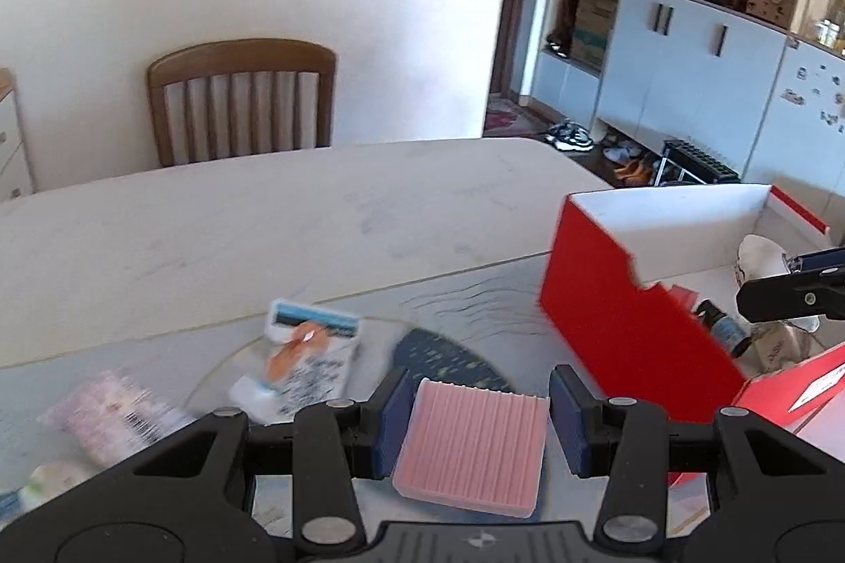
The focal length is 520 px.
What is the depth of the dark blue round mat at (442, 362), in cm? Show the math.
Actual size: about 9.4 cm
Edges: (395, 347), (510, 385)
Size in pixels = sqrt((510 - 395)^2 + (385 - 347)^2) = 121 px
Depth = focal length * actual size / size in pixels = 520 * 9.4 / 121 = 40.4 cm
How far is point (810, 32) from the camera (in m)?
1.67
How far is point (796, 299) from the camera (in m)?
0.17
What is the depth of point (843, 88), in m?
1.55
